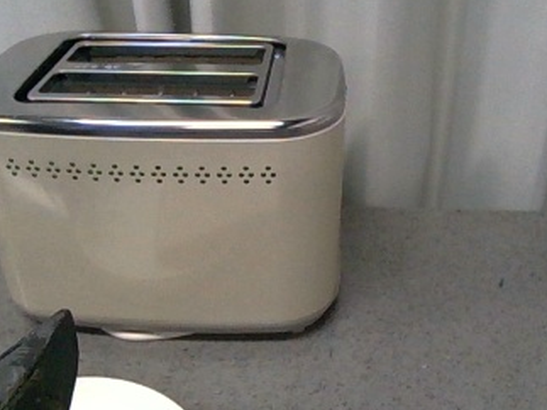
Would a small rightward step of the gripper, as seen by the wrist camera, shrink its side-to-side gap to the toaster? no
Were the photo reflected across its horizontal midline, where would the toaster end up, right or left? left
